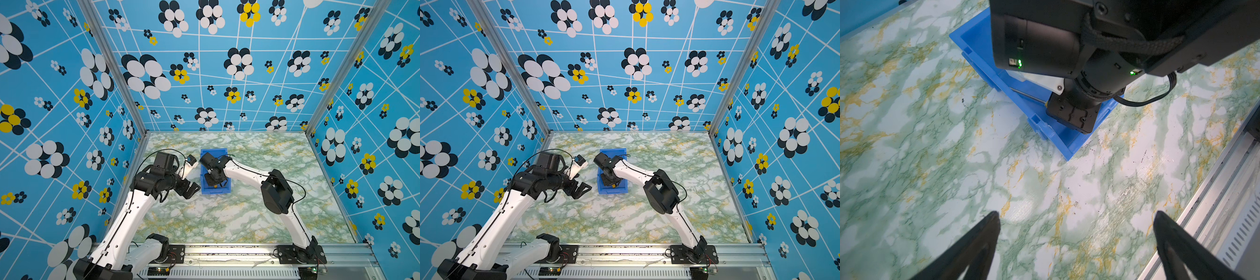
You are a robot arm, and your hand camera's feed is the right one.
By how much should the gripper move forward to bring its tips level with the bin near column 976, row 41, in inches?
8.8 in
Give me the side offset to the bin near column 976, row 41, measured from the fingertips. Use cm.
left 14.6 cm
